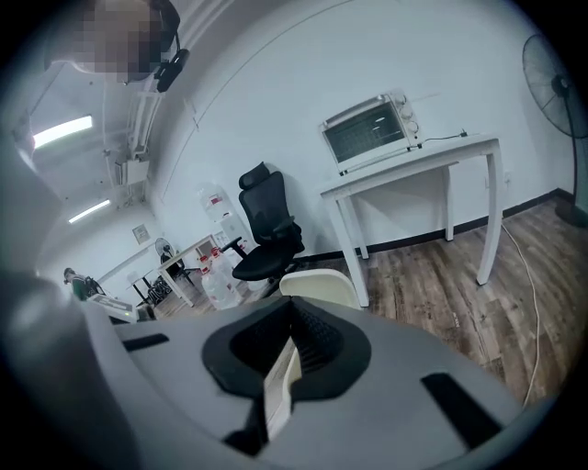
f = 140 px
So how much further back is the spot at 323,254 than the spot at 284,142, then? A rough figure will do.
approx. 1 foot
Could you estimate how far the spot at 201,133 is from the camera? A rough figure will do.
approx. 4 feet
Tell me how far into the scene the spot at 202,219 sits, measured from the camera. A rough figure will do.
approx. 7 feet
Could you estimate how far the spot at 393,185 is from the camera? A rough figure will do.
approx. 3 feet
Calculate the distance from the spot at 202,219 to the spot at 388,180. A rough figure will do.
approx. 8 feet
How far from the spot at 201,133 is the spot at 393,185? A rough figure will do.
approx. 7 feet
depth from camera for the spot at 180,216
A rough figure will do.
approx. 8 feet
